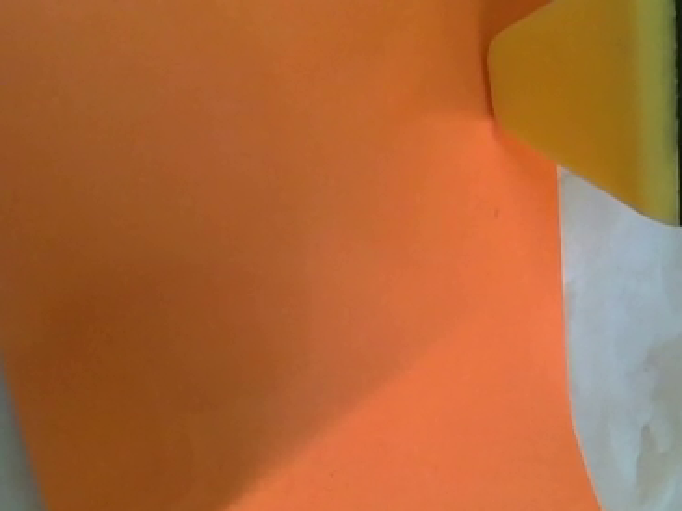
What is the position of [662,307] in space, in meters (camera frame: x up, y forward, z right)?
(-0.012, 0.163, 0.074)

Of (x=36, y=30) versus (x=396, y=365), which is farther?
(x=396, y=365)

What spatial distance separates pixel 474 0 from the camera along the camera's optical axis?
0.424 ft

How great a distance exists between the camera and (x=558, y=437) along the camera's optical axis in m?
0.148

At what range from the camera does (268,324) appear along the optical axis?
11.3 cm

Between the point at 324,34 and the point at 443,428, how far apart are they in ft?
0.231

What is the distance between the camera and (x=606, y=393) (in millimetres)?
155

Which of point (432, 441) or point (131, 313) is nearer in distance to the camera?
point (131, 313)

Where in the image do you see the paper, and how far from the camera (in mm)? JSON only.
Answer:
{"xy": [266, 249], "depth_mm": 112}

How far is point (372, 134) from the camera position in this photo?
0.121 meters

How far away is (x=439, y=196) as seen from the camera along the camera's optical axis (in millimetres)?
128

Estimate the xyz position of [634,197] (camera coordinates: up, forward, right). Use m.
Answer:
(0.007, 0.084, 0.034)

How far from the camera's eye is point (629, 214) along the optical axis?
155 mm

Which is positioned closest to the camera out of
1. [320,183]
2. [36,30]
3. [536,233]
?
[36,30]

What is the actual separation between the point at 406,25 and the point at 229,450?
73mm

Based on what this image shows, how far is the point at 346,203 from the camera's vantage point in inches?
4.68

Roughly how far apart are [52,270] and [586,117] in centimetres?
7.1

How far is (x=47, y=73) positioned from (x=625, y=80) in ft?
0.229
